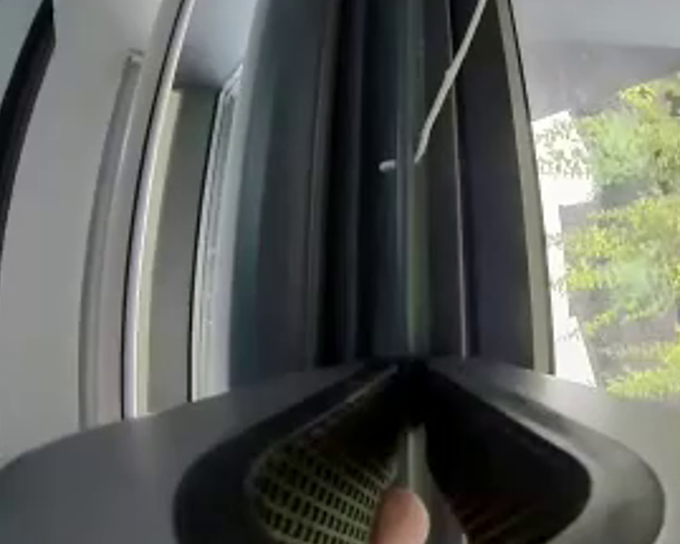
Q1. Relative to the camera, is the bar at x=388, y=158 nearer than the spot at x=140, y=26? Yes or no?
A1. Yes.

Q2. Let me know the depth of the spot at x=307, y=120. Give it in mm. Use a full sentence.
A2. Looking through the camera, the spot at x=307, y=120 is about 126 millimetres away.

Q3. The bar at x=388, y=158 from the spot at x=307, y=120, distance (mm)? Use a full sentence.
A3. The estimated distance from the spot at x=307, y=120 to the bar at x=388, y=158 is 32 millimetres.

Q4. Checking: how far is the spot at x=400, y=302 from my camera right now (mm)? Use a full sentence.
A4. The distance from the camera to the spot at x=400, y=302 is 120 millimetres.

Q5. If you measured straight from the spot at x=350, y=274 to the spot at x=337, y=87 with a ruler, what would you get (mm)? Use a full sentence.
A5. The real-world distance between the spot at x=350, y=274 and the spot at x=337, y=87 is approximately 67 millimetres.

Q6. From where this photo was taken, how far away is the spot at x=423, y=175 (mm)? Use a full sentence.
A6. From where the picture was taken, the spot at x=423, y=175 is about 121 millimetres away.

